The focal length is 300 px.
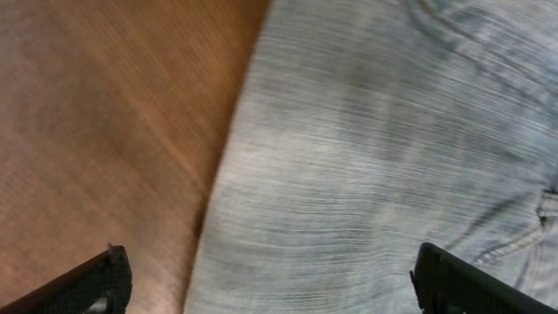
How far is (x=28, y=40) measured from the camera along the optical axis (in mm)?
99

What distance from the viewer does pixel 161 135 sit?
12.0cm

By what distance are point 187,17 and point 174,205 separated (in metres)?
0.075

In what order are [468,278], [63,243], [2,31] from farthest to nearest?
1. [63,243]
2. [2,31]
3. [468,278]

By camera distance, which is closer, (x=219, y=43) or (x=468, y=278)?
(x=468, y=278)

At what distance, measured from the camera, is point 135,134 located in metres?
0.117

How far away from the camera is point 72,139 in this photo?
0.110 meters

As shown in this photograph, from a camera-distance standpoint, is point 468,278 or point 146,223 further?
point 146,223

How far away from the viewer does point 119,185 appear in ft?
0.390

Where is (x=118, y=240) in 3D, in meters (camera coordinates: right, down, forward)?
(-0.066, 0.034, 0.124)

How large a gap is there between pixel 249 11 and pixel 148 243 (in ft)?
0.343

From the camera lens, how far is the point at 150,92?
11.5 centimetres

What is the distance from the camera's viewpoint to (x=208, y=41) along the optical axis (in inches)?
4.61

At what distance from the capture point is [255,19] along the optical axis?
0.397 feet

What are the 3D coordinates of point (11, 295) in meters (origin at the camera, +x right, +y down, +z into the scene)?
(-0.103, 0.053, 0.115)

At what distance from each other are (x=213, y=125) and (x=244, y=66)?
27 mm

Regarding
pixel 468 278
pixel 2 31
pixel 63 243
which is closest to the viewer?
pixel 468 278

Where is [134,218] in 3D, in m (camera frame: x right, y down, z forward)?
(-0.059, 0.025, 0.124)

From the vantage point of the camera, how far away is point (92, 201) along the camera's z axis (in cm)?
11.7

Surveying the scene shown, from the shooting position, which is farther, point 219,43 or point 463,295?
point 219,43

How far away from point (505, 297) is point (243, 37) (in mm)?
114

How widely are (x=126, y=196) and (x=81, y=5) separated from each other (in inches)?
2.79
